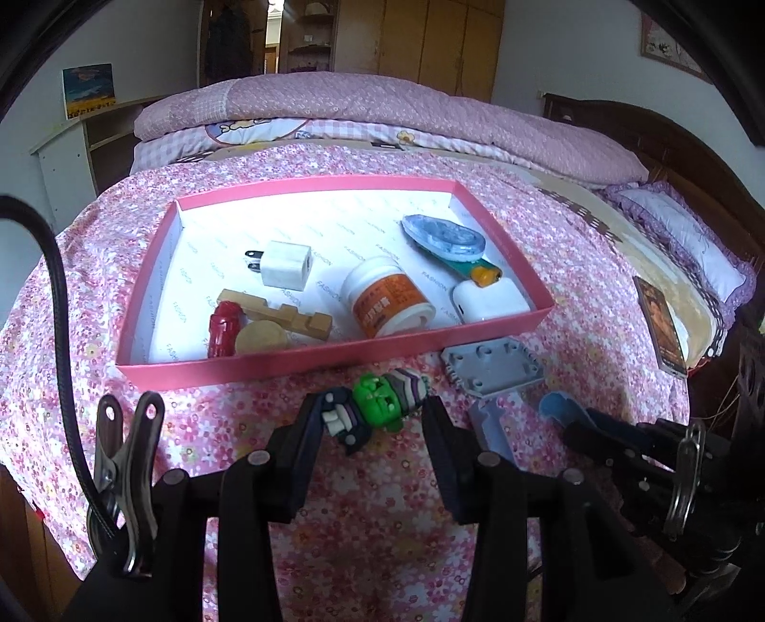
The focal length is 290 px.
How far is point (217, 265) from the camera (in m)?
0.201
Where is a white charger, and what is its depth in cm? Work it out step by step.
Pixel: (286, 263)
Opposite edges: (274, 287), (281, 241)
Size in pixels = sqrt((281 - 274)**2 + (287 - 241)**2) = 47 px
True size ~ 3.1 cm
Distance from the camera = focal length * true size / size in pixels = 290 * 3.1 / 47 = 19.1 cm
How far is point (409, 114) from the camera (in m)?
0.626
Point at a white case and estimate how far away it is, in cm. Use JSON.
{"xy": [487, 299], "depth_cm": 18.7}
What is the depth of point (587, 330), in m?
0.217
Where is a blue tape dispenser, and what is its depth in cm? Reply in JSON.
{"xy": [442, 236], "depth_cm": 20.4}
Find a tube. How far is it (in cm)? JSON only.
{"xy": [557, 406], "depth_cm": 15.0}
